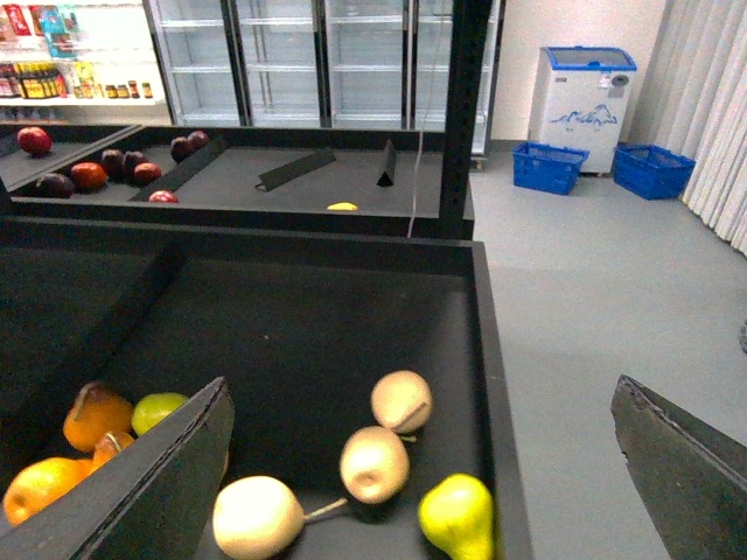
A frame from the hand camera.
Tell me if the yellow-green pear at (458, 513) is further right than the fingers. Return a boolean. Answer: True
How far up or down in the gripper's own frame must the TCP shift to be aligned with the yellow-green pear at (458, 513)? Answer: Down: 33.5 cm
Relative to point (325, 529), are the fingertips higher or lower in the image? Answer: Higher
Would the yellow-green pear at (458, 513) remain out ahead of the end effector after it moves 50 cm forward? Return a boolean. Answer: False
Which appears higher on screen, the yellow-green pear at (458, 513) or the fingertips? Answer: The fingertips
